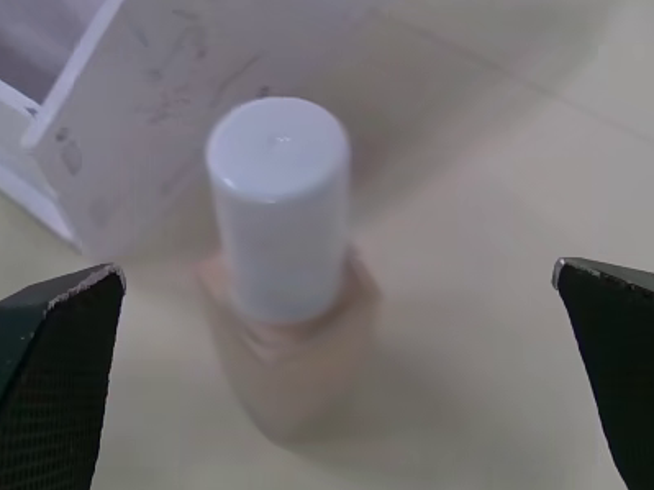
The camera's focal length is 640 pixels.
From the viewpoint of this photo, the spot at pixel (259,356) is 141 millimeters away.
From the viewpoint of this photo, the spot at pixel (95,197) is 188 millimeters away.
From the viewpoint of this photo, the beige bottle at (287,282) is 125 millimeters away.
